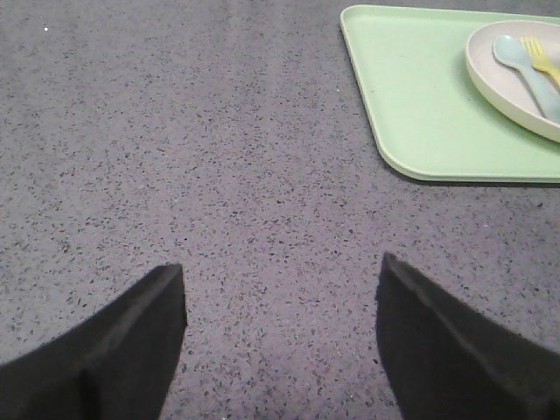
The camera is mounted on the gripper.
The depth at the spot at 88,34 is 17 in.
Of the two, the spot at 532,16 and the spot at 511,283, the one nearest the camera is the spot at 511,283.
Relative to the camera, the spot at 199,300 sits at a depth of 10 in.
Comparing how far the spot at 339,198 and the spot at 213,308 are from the camera, the farther is the spot at 339,198.
